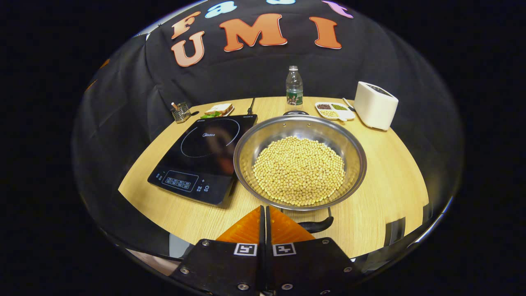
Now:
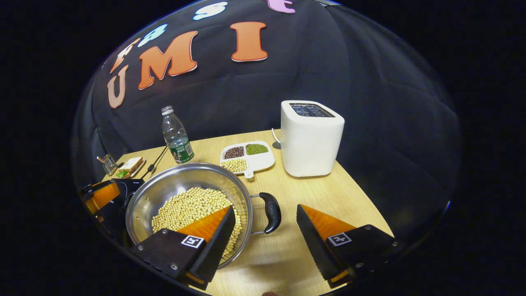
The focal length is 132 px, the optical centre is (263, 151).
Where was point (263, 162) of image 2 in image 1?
[347, 115]
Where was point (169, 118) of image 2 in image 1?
[294, 73]
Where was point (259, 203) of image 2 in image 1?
hidden
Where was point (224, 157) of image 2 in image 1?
[318, 108]
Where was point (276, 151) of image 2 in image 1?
[352, 111]
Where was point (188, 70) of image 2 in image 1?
[279, 44]
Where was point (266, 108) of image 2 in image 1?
[338, 83]
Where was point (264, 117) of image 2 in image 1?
[336, 89]
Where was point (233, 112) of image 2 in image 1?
[314, 81]
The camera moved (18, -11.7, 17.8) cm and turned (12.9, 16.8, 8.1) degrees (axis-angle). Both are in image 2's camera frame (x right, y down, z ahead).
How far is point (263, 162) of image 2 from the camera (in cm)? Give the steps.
In image 1: (347, 115)
Lens distortion: too large to triangulate
Depth by eye: about 35.9 cm
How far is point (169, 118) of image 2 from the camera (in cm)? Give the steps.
In image 1: (294, 73)
Lens distortion: too large to triangulate
Depth by eye: about 25.3 cm
